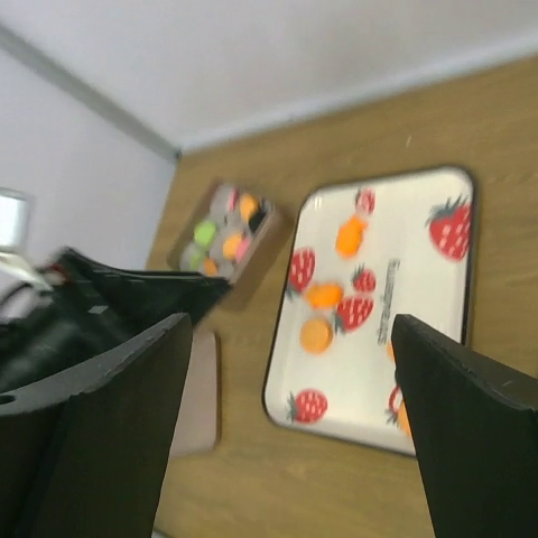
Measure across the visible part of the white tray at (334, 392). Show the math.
True span ≈ 34.9 cm
Edges: (349, 439), (403, 174)
Span in the image = √((403 − 349)² + (439 − 174)²) = 270 px
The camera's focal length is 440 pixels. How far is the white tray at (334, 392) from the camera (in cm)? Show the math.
Distance from the camera = focal length × true span / span in the image = 440 × 34.9 / 270 = 56.9 cm
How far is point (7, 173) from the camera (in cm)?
76.4
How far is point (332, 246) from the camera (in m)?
0.628
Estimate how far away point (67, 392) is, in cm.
8.5
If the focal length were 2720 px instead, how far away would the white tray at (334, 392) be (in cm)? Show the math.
Distance from the camera = focal length × true span / span in the image = 2720 × 34.9 / 270 = 351.6 cm
